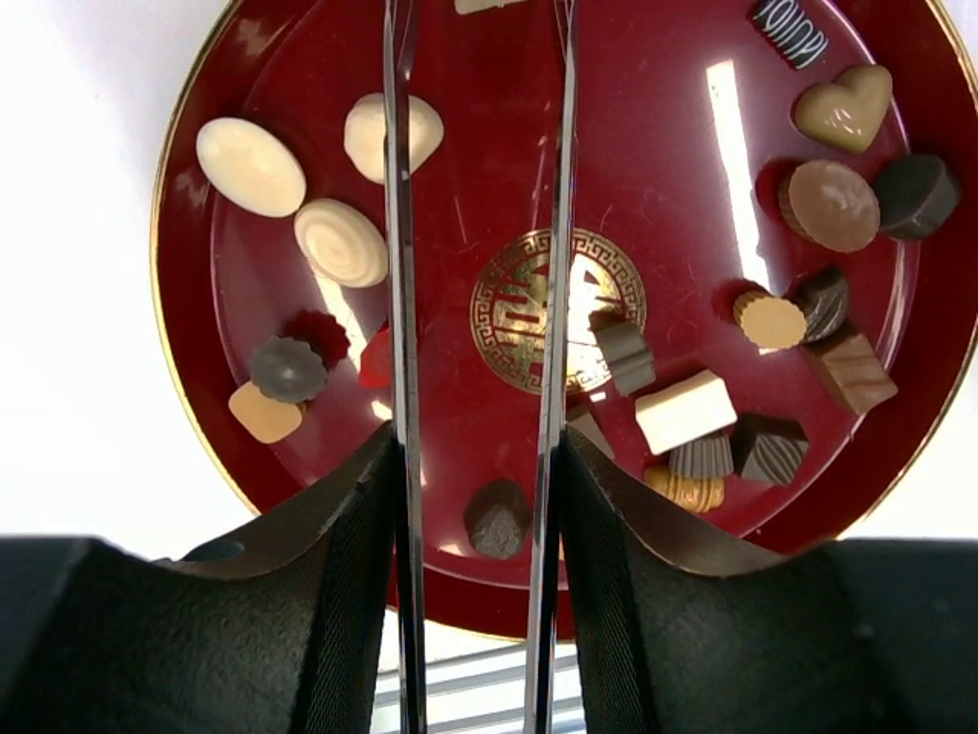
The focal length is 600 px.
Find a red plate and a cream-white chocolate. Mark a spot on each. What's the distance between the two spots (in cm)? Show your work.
Red plate: at (688, 138), depth ≈ 21.5 cm
Cream-white chocolate: at (246, 161), depth ≈ 20.6 cm
Offset across the image ≈ 15.6 cm
Depth offset = 21.5 - 20.6 = 0.9 cm
Total distance = sqrt(offset across the image^2 + depth offset^2) = sqrt(15.6^2 + 0.9^2) = 15.6 cm
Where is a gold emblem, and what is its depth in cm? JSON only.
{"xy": [508, 312], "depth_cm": 24.1}
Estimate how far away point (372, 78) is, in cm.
21.1
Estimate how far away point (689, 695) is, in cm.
6.3
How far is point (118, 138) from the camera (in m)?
0.223
